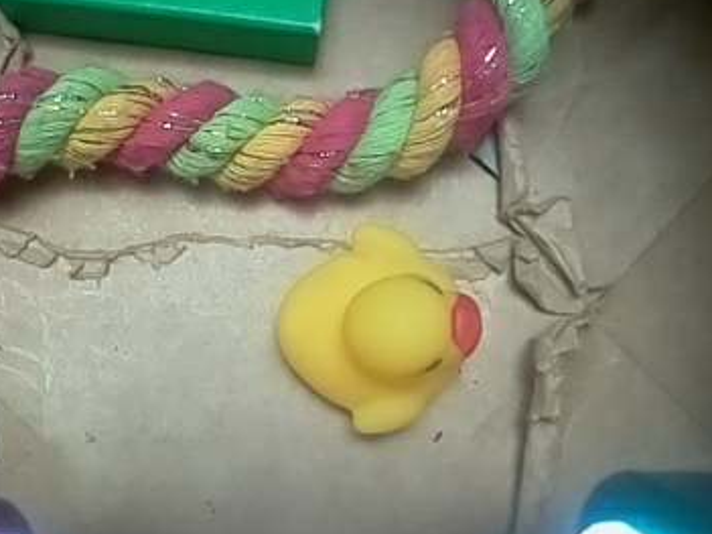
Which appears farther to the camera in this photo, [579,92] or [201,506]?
[579,92]

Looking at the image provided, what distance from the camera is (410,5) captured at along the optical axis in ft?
0.465

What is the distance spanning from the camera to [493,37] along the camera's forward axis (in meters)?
0.117

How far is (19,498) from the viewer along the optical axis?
4.49 inches

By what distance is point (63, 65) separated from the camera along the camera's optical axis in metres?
0.130

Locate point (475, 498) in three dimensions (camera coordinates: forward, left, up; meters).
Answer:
(0.126, -0.023, -0.044)

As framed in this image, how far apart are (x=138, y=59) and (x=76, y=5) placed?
0.016 m

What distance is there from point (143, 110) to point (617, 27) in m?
0.098

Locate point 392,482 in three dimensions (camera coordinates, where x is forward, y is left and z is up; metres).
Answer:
(0.125, -0.007, -0.040)

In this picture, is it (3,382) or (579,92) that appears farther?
(579,92)

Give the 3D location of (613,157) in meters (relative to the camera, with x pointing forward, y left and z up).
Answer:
(0.141, -0.052, 0.022)

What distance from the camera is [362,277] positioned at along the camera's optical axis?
0.118 meters

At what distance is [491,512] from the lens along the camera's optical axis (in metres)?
0.126

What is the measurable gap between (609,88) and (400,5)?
0.151ft

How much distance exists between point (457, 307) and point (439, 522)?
0.044 metres

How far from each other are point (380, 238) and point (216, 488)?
0.055m

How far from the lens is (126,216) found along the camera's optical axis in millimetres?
127

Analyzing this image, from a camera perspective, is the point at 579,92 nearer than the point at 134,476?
No

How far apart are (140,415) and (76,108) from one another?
56 mm

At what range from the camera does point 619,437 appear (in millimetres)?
131

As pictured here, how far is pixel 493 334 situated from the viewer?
133mm
